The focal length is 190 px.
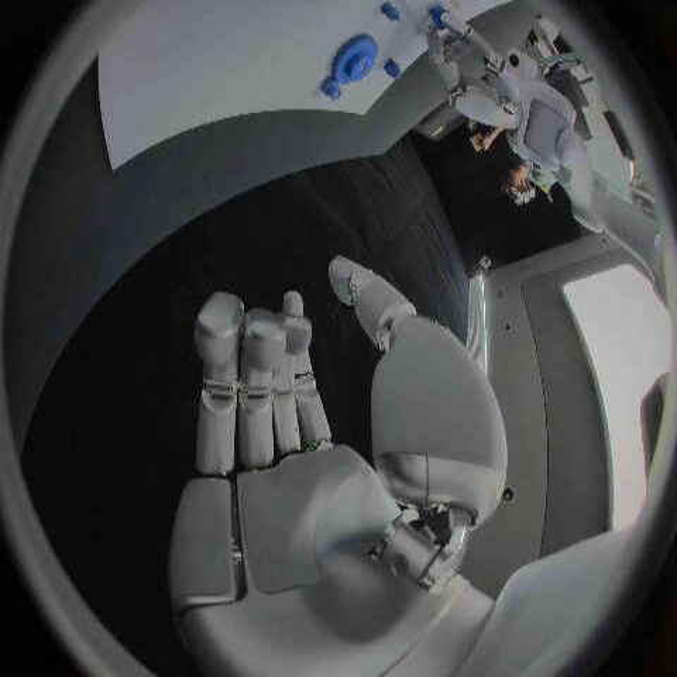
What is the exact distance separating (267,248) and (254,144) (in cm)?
44.1

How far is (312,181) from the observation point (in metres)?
0.80

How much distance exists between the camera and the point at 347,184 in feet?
3.19

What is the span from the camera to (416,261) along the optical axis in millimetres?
1366

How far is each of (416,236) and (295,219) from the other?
48.13 inches

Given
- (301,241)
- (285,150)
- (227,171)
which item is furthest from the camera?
(301,241)

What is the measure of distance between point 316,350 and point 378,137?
1.963 feet

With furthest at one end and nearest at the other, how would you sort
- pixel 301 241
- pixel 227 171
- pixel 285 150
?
pixel 301 241
pixel 285 150
pixel 227 171

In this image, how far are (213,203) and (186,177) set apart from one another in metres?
0.09

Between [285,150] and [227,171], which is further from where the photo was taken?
[285,150]

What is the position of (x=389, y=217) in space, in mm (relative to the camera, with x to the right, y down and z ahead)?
(400, -679, 1212)

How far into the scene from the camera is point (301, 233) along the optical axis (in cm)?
70.9

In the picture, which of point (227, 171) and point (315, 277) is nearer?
point (227, 171)

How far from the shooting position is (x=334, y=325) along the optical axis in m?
0.73

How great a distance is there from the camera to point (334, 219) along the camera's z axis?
0.85 meters

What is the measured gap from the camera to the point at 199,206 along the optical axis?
0.20 m

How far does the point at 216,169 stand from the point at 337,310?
1.996ft

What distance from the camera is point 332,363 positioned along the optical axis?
2.263 feet

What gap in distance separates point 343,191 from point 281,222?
47.3cm

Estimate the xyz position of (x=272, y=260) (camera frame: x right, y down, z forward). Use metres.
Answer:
(-0.208, -0.213, 0.614)

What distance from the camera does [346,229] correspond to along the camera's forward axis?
88.1cm

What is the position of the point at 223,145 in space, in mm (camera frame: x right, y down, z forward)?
(-122, -170, 148)
